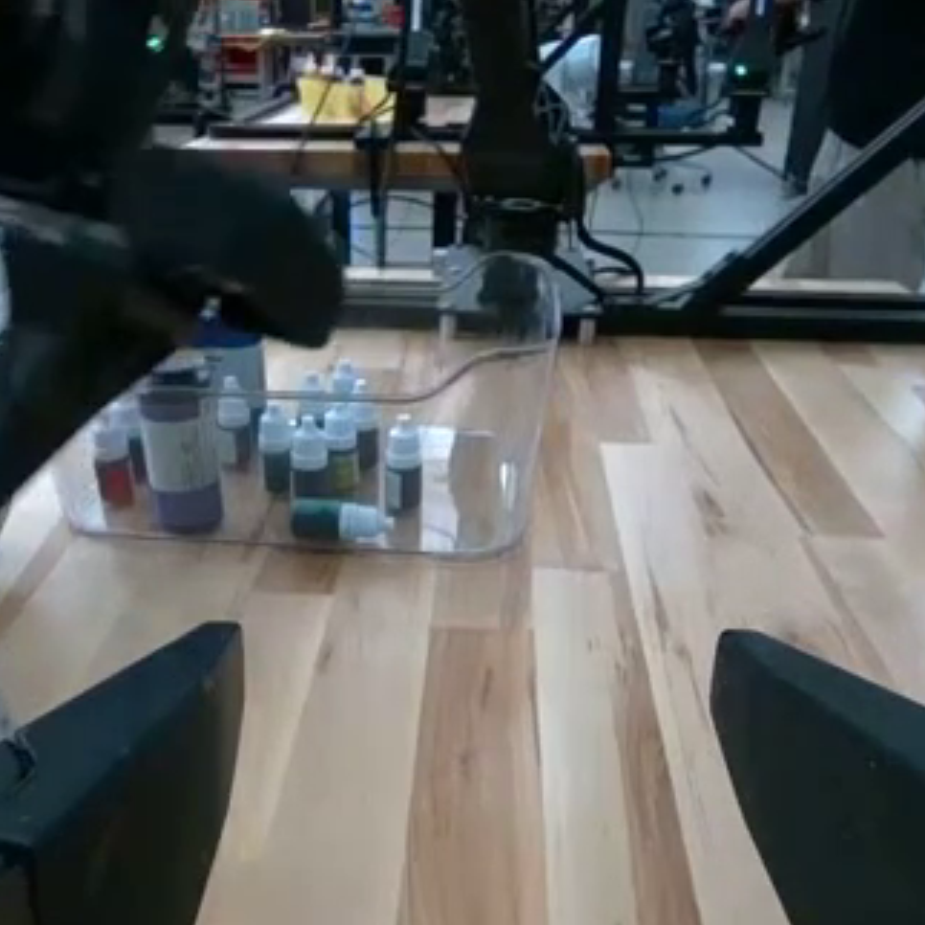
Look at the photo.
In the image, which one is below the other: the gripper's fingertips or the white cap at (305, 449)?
the gripper's fingertips
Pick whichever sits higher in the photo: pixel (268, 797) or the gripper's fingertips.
the gripper's fingertips
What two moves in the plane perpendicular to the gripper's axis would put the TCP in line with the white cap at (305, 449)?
left by 5.9 centimetres, down by 6.1 centimetres
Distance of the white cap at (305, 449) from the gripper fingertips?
31.8 centimetres
